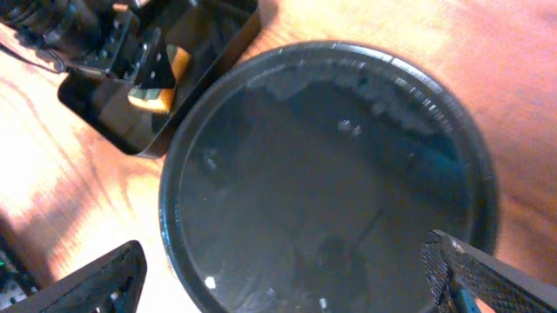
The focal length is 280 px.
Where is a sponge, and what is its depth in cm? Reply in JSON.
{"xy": [150, 99], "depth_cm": 37.1}
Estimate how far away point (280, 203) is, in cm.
32.5
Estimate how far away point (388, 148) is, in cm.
32.3
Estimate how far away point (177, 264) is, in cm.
31.7
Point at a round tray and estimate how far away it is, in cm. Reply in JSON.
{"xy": [327, 162], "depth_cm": 33.1}
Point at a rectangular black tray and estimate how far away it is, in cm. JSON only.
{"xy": [210, 26], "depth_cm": 43.6}
